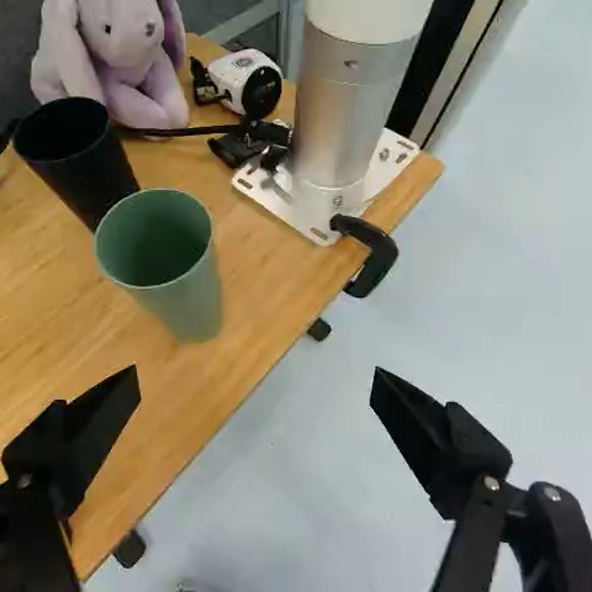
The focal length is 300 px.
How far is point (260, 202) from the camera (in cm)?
43.3
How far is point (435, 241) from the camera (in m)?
1.256
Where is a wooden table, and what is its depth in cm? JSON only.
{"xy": [12, 284], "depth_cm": 39.6}
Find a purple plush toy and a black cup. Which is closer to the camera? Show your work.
Purple plush toy: at (117, 54), depth ≈ 38.0 cm
Black cup: at (78, 159), depth ≈ 25.6 cm
Depths: 25.6 < 38.0
Closer: black cup
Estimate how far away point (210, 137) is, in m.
0.497
